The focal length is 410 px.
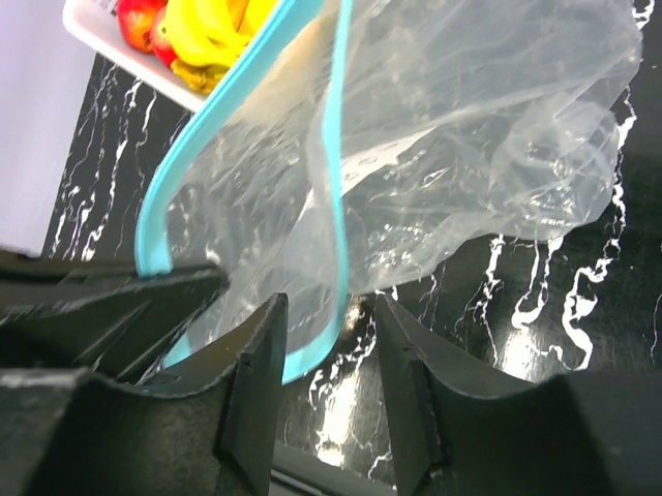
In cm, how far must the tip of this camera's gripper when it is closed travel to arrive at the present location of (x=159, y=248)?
8.5

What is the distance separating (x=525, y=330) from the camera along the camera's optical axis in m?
0.354

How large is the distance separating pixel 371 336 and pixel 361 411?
0.242 ft

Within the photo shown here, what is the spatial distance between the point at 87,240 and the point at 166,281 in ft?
1.600

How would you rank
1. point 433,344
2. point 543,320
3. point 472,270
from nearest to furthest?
point 433,344 < point 543,320 < point 472,270

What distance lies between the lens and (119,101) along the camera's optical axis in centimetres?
59.6

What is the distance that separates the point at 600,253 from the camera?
0.342m

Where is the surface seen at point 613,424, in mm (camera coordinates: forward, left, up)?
(32, -22, -14)

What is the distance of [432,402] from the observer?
6.8 cm

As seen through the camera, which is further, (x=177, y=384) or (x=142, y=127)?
(x=142, y=127)

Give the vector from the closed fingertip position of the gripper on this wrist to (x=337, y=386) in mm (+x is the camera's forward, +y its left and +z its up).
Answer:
(259, -4, -116)

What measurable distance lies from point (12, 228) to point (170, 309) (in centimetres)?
59.4

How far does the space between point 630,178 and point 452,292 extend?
17.9 centimetres

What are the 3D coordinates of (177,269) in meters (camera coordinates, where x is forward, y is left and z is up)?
(0.188, 0.073, -0.008)

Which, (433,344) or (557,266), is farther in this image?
(557,266)

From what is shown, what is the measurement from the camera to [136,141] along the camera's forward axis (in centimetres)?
56.9

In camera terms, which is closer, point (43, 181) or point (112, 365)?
point (112, 365)

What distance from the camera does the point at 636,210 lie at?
0.337 metres

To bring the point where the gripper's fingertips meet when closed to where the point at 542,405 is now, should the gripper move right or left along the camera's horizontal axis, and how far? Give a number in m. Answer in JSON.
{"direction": "right", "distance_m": 0.022}

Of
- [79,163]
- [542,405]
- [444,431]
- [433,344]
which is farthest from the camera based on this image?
[79,163]

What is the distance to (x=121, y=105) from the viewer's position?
0.593m

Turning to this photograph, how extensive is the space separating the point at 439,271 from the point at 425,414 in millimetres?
328

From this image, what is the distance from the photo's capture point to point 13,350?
0.491 ft

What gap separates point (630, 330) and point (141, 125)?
620 millimetres

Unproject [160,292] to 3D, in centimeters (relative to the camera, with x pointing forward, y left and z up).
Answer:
(17.7, 7.7, -1.8)

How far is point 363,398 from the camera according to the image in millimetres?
397

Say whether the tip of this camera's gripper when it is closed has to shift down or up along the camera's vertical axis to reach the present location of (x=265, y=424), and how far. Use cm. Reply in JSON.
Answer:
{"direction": "down", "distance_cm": 2.5}
